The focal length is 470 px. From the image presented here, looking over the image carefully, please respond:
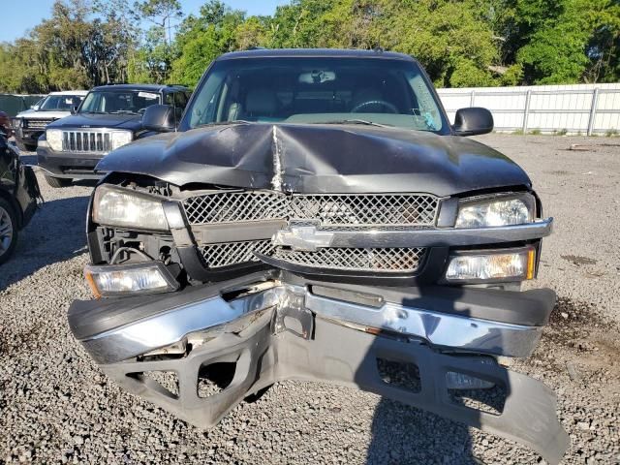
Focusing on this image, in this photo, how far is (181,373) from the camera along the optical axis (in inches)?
79.3

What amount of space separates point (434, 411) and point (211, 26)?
38255 mm

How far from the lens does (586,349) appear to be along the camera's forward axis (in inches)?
128

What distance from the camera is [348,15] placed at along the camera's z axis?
3272 centimetres

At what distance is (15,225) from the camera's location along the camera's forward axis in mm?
5012

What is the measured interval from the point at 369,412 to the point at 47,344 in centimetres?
227

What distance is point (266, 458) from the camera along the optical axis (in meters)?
2.25

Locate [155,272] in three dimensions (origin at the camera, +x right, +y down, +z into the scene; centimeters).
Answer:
(-68, 18, 207)

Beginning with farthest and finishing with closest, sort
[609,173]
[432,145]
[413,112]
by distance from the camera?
[609,173] > [413,112] > [432,145]

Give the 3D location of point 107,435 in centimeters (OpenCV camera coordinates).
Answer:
(-102, 102, 238)

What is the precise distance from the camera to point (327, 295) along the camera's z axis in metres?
2.10

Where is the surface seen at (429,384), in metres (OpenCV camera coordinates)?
(0.50, 0.64, 1.99)

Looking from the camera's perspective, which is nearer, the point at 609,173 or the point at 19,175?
the point at 19,175

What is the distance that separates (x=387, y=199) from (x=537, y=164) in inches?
493

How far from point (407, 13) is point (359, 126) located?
34.6 metres

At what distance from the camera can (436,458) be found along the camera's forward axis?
224 centimetres

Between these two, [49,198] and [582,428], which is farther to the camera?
[49,198]

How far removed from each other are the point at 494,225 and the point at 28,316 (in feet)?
11.6

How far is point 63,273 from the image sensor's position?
4648 millimetres

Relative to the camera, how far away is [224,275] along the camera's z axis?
2.11 m

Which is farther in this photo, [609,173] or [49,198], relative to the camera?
[609,173]

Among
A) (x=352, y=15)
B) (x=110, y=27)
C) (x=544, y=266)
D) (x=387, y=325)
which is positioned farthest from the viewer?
(x=110, y=27)

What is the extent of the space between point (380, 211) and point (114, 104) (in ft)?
29.7
